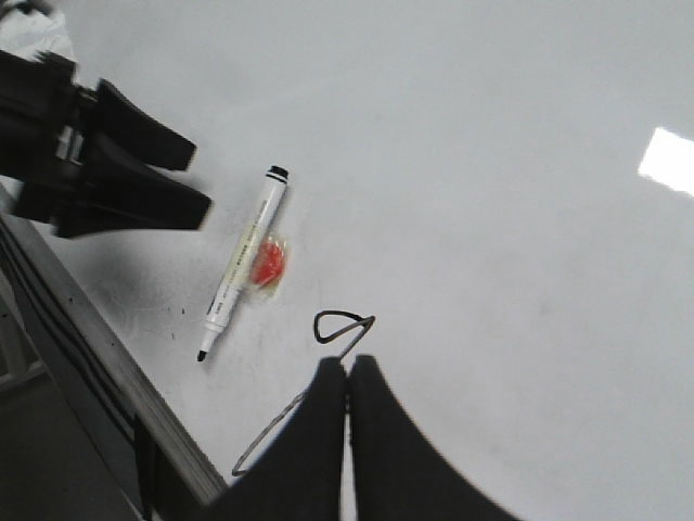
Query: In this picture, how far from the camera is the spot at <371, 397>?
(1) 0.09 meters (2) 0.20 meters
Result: 1
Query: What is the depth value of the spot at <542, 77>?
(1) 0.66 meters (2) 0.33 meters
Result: 2
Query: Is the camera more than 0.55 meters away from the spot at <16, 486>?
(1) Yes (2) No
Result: 1
